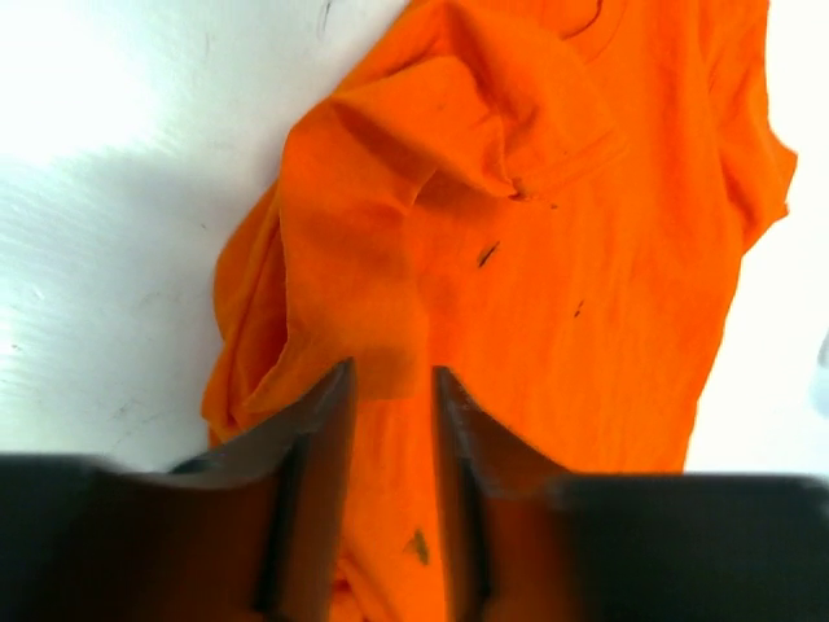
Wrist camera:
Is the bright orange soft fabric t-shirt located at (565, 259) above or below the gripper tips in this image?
above
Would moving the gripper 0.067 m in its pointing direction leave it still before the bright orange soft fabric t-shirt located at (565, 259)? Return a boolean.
true
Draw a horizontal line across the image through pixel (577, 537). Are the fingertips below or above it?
above
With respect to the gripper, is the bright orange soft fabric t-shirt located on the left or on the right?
right
